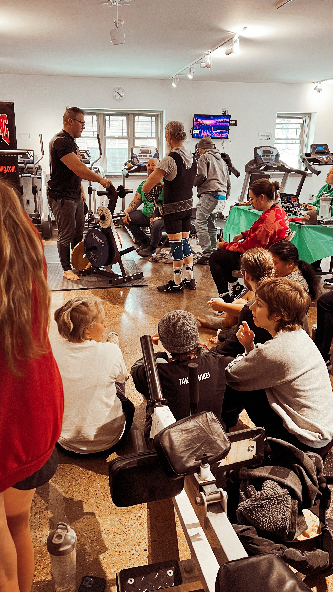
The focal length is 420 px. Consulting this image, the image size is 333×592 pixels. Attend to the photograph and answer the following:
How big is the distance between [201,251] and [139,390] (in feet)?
15.4

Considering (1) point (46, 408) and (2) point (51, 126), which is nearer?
(1) point (46, 408)

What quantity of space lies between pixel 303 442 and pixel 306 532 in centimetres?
29

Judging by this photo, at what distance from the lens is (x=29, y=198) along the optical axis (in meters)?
8.93

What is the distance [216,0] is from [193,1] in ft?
0.79

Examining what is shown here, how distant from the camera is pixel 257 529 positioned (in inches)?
49.0

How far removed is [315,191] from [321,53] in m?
4.80

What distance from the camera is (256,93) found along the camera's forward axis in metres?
9.95

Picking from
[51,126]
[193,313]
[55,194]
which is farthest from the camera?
[51,126]

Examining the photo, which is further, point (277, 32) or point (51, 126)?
point (51, 126)

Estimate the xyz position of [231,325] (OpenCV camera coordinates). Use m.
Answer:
(0.52, 0.23, 3.32)

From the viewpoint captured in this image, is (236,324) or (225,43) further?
(225,43)

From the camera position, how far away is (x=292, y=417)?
1.55 meters

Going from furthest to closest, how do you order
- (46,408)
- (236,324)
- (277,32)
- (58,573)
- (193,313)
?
(277,32)
(193,313)
(236,324)
(58,573)
(46,408)

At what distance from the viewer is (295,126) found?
1085 centimetres

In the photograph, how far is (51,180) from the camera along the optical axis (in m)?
4.45

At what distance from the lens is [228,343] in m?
2.26

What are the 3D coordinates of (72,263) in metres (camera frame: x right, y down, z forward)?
(-1.12, -0.39, 5.00)

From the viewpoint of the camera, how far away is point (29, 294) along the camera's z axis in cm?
78

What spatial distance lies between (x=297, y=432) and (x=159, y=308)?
2569mm

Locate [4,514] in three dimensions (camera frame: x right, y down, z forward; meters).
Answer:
(-0.35, 0.48, 0.92)

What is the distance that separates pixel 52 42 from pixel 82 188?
2938mm

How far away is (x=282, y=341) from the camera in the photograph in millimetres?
1585
